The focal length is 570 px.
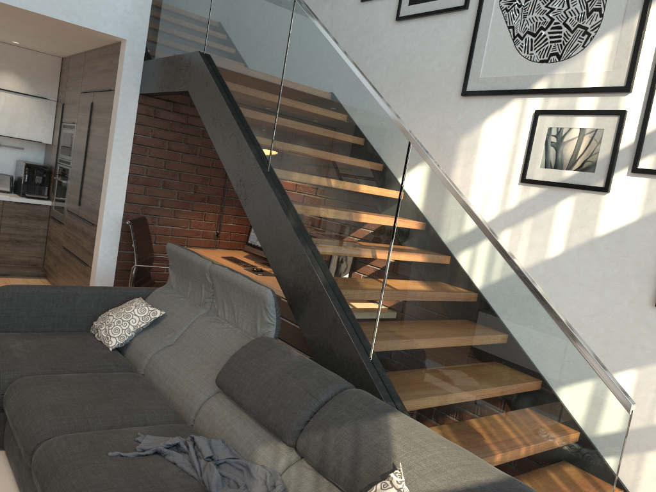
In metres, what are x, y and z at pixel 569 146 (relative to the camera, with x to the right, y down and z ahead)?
(1.28, -0.53, 3.01)

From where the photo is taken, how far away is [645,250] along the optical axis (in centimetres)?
269

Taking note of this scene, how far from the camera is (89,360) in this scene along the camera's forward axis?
118 inches

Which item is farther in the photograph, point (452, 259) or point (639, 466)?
point (639, 466)

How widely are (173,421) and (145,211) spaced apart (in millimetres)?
2772

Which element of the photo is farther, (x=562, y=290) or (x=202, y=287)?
(x=202, y=287)

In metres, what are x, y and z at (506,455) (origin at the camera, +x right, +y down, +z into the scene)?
(0.59, 0.70, 1.89)

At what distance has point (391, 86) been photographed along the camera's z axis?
4106mm

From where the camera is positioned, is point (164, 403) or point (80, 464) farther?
point (164, 403)

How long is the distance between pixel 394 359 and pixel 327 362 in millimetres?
385

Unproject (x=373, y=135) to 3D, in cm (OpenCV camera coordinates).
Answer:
(20, -49, 251)

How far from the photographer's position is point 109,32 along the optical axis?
14.7ft

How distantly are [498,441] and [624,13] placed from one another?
222cm

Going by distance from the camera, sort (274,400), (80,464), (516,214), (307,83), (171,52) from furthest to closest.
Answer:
(171,52) → (516,214) → (307,83) → (274,400) → (80,464)

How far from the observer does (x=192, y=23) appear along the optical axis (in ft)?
13.4

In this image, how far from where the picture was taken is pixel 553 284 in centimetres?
304

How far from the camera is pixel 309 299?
8.91ft

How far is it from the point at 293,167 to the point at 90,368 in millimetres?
1476

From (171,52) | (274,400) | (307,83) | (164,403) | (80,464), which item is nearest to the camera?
(80,464)

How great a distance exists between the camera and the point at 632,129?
277cm

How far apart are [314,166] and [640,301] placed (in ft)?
5.53

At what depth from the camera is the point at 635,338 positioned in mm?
2696

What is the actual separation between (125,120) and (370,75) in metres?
2.04
